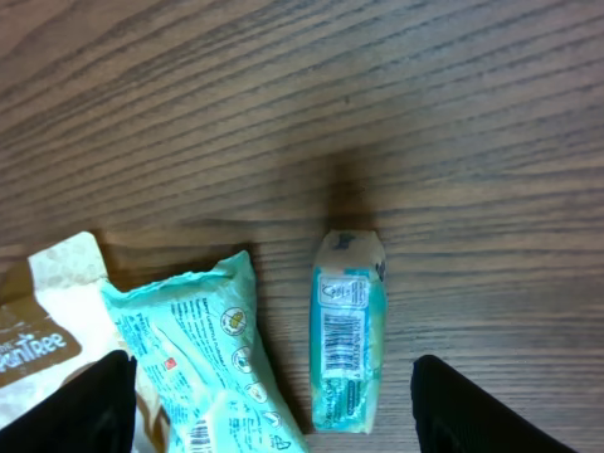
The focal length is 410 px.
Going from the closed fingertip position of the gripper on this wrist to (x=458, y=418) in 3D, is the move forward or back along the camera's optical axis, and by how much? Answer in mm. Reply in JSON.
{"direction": "back", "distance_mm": 22}

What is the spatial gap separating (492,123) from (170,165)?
5.96 inches

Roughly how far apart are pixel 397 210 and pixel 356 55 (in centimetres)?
7.1

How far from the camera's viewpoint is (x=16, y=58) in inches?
8.01

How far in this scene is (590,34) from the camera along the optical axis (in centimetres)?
16.2

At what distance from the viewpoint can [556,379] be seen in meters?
0.201

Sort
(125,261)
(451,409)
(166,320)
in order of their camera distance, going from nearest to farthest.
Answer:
1. (451,409)
2. (166,320)
3. (125,261)

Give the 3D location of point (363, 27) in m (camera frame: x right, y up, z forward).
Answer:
(0.026, 0.085, 0.174)

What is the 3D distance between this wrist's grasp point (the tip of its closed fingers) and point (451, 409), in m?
0.037

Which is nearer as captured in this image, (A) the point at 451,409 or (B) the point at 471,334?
(A) the point at 451,409

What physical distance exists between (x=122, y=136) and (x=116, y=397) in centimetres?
15.7

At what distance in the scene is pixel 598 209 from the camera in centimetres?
17.8

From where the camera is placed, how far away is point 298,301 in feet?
0.700

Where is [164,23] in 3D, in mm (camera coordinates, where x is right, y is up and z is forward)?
(-65, 95, 187)

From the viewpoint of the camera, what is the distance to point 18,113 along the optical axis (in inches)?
8.34

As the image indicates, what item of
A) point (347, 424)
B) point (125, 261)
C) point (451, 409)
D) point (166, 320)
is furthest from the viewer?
point (125, 261)

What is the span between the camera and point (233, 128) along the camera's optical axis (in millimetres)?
195

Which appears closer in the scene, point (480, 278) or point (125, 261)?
point (480, 278)

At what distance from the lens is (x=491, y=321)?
7.83 inches

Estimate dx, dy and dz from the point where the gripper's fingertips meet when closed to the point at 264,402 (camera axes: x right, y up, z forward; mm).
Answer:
(-14, -50, 101)

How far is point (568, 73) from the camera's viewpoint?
0.167 metres

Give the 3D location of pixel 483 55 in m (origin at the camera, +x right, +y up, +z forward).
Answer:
(0.075, 0.070, 0.170)

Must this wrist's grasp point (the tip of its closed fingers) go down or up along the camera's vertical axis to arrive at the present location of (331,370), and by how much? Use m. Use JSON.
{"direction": "down", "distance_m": 0.023}

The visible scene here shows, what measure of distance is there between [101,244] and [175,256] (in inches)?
1.77

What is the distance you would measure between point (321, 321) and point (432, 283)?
7.1 cm

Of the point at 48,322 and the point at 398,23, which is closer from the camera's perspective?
the point at 398,23

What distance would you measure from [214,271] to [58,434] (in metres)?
0.126
